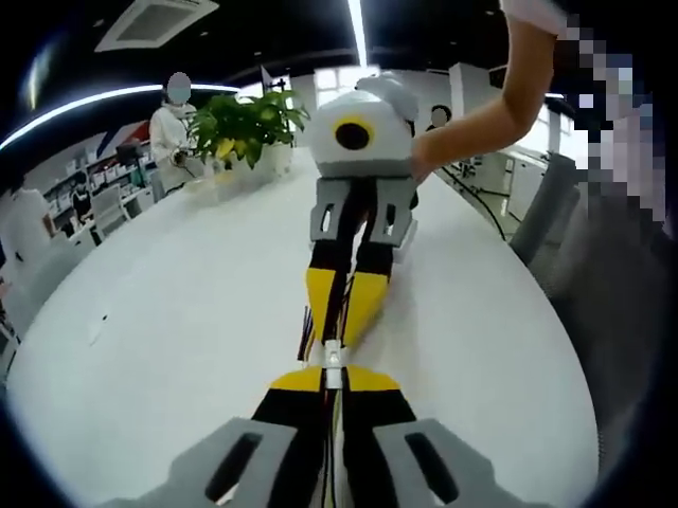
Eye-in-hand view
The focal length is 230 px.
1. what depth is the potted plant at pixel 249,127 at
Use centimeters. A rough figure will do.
49 cm
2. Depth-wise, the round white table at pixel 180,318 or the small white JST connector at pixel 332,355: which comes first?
the small white JST connector
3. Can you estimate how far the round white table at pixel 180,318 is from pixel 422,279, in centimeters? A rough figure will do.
27 cm
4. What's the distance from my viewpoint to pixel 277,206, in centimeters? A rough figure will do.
46 cm
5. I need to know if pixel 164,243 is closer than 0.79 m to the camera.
yep
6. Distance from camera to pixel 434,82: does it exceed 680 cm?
nope
